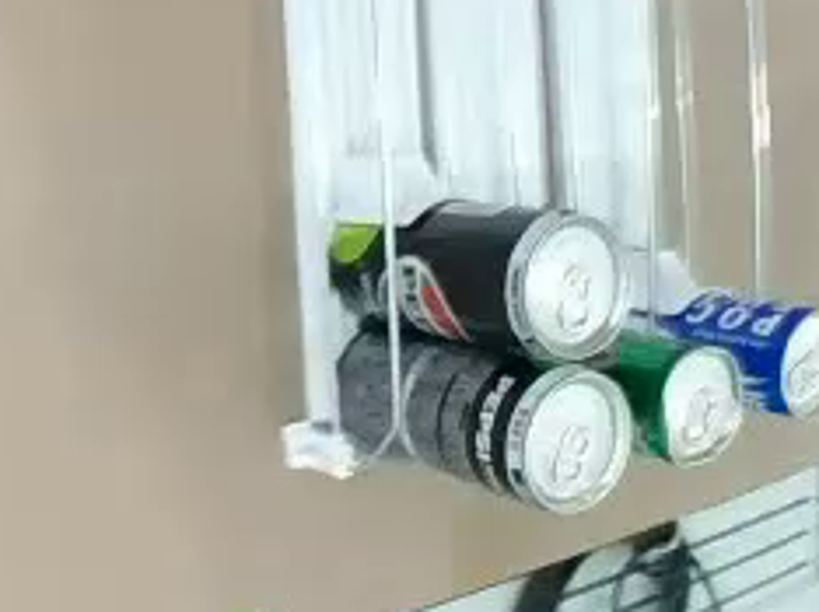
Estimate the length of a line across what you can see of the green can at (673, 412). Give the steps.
Physical span ~ 5.0 cm
Edge pixels: (673, 340), (673, 463)
Span in pixels = 463 - 340 = 123 px
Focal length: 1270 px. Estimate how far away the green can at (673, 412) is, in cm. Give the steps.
Distance = focal length * physical span / span in pixels = 1270 * 5.0 / 123 = 51.6 cm
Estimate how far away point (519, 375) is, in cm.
46.7
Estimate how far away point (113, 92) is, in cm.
49.6
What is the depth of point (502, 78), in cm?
60.9
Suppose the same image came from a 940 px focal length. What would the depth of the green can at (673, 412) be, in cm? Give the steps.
Distance = focal length * physical span / span in pixels = 940 * 5.0 / 123 = 38.2 cm
